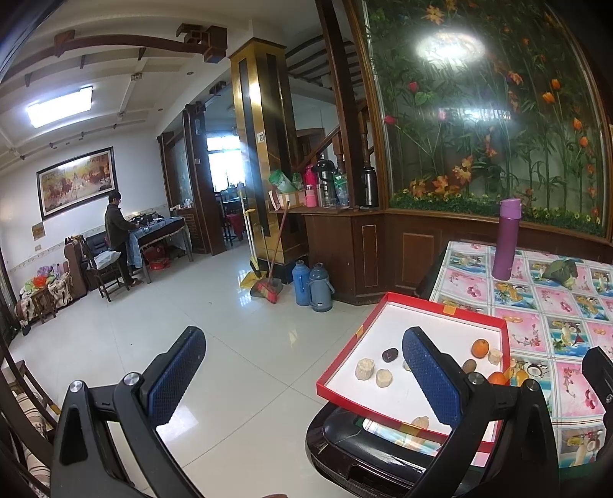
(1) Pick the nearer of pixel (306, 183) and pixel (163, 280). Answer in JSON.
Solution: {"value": "pixel (306, 183)"}
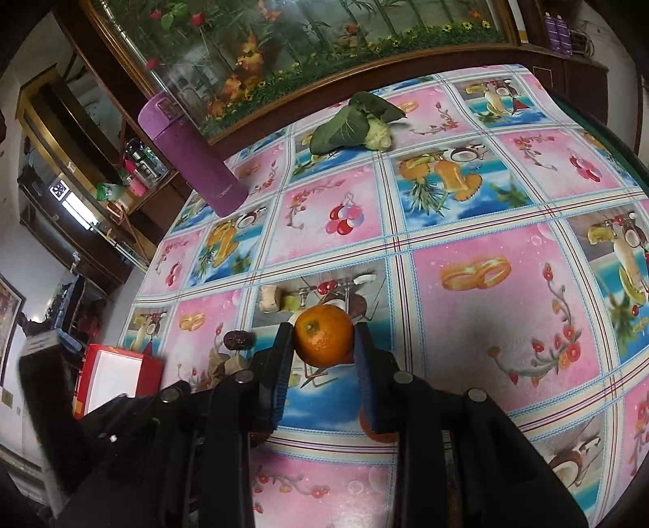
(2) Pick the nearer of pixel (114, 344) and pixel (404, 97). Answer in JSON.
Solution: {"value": "pixel (404, 97)"}
